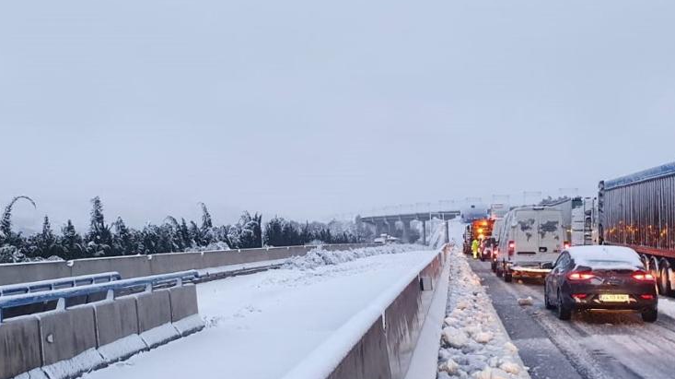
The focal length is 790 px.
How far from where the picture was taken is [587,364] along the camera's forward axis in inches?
443

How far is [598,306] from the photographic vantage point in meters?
16.4

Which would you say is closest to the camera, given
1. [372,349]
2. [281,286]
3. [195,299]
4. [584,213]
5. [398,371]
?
[372,349]

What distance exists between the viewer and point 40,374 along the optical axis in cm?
806

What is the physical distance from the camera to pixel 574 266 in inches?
672

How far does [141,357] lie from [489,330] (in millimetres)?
6897

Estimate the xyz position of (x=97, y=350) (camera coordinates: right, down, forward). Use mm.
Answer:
(-3010, 2024, 9545)

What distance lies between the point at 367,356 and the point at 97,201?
30393 mm

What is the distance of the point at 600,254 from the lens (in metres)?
17.5

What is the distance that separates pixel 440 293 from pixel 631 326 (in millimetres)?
5174

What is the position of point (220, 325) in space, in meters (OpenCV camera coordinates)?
(-2.20, 2.55, 14.56)

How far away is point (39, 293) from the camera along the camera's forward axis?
898 cm

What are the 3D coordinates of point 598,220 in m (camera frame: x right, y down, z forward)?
(11.22, 1.38, 35.67)

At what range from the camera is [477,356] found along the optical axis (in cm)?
1140

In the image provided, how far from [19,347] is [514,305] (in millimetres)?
14968

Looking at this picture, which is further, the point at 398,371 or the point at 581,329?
the point at 581,329

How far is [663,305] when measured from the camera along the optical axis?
68.5 feet

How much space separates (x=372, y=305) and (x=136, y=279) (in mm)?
5296

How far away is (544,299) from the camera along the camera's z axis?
2099 centimetres

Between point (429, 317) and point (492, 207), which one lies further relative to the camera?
point (492, 207)

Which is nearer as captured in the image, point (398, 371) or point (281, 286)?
point (398, 371)

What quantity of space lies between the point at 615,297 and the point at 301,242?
47844 mm

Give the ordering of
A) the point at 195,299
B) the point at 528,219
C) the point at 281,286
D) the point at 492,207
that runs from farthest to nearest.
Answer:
the point at 492,207 > the point at 528,219 > the point at 281,286 > the point at 195,299
